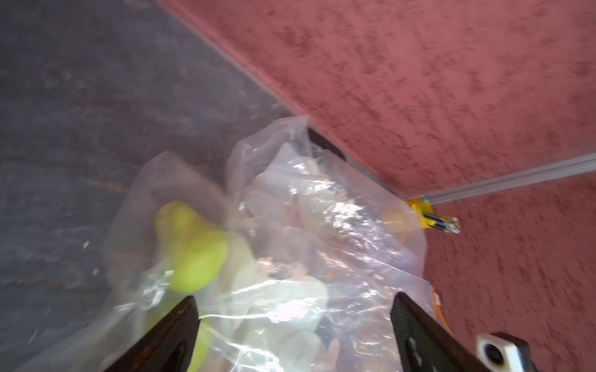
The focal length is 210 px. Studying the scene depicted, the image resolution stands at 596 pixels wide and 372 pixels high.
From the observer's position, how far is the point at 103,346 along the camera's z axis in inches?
8.43

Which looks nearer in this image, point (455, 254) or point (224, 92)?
point (224, 92)

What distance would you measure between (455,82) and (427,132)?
5.72 inches

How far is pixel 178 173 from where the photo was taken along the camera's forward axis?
0.306 metres

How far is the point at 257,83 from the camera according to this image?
468 millimetres

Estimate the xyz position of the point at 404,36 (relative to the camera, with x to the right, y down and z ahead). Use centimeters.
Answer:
(19.2, -25.4, 38.5)

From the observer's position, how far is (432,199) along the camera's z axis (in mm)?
858

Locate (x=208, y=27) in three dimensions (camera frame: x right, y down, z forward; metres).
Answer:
(-0.176, -0.292, 0.412)

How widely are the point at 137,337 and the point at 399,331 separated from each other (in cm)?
28.0

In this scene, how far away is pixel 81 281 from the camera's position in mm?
215

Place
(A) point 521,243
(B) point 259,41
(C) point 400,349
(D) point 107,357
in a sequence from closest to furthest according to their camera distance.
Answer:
(C) point 400,349
(D) point 107,357
(B) point 259,41
(A) point 521,243

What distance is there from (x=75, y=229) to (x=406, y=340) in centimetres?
31.1

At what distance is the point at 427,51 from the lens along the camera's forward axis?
40.2cm

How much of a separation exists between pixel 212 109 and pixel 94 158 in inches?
7.12

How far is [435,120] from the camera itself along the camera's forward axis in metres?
0.535

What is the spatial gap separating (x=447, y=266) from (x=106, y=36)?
1.041 meters

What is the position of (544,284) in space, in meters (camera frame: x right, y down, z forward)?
(0.676, 0.253, 0.595)

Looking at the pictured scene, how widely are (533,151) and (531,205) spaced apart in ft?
0.591

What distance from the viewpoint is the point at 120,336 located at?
0.224 meters

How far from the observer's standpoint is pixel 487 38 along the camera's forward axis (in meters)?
0.372

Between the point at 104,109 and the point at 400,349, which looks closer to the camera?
the point at 400,349

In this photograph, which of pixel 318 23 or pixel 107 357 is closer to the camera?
pixel 107 357

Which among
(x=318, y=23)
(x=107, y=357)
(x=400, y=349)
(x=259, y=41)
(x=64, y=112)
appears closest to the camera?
(x=400, y=349)
